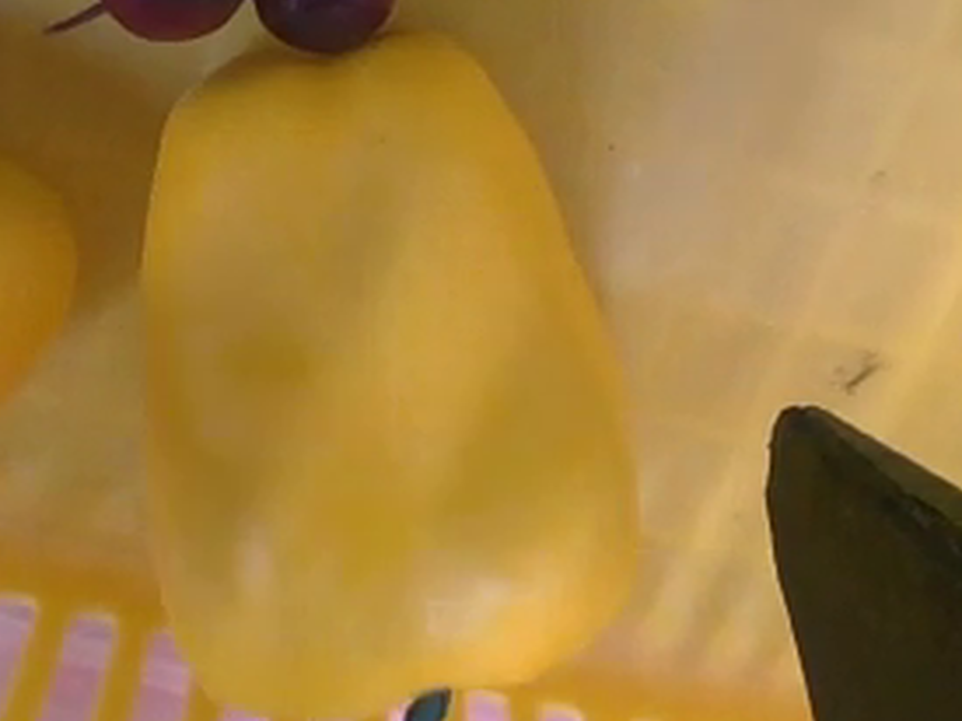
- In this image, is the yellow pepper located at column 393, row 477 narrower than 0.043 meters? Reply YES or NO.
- NO
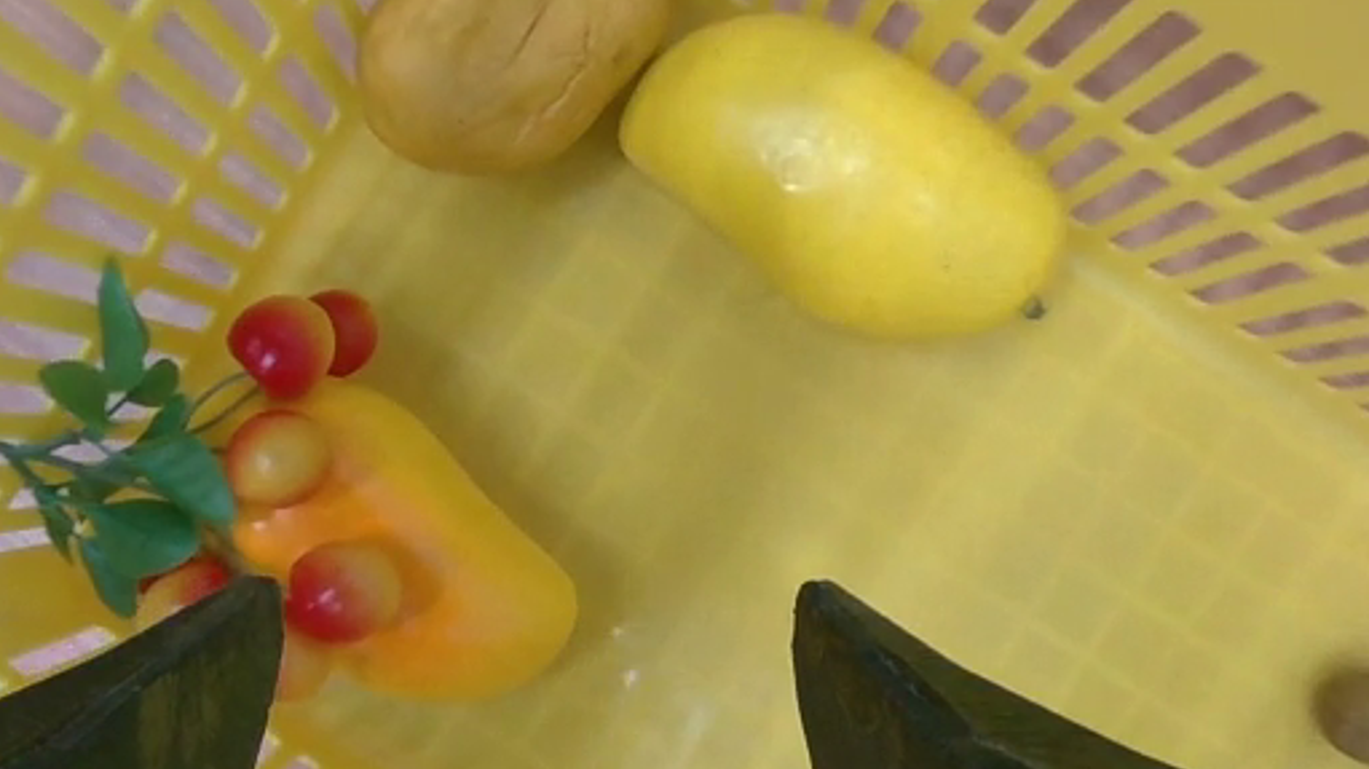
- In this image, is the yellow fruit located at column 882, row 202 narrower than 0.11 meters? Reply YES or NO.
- YES
